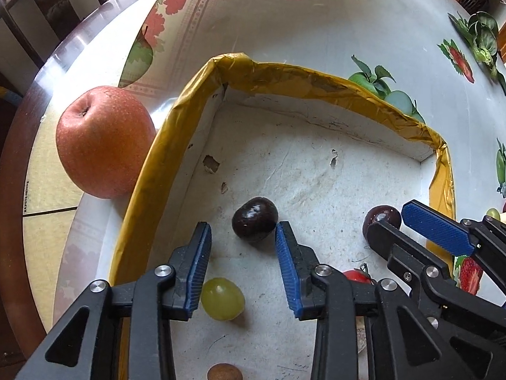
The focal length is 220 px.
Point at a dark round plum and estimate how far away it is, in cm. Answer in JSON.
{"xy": [255, 217], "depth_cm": 12.0}
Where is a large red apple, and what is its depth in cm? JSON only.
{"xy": [103, 141], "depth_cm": 10.2}
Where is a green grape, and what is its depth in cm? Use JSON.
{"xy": [223, 298], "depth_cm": 10.7}
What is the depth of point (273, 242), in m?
0.14
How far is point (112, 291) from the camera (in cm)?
6.8
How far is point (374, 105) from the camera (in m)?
0.13
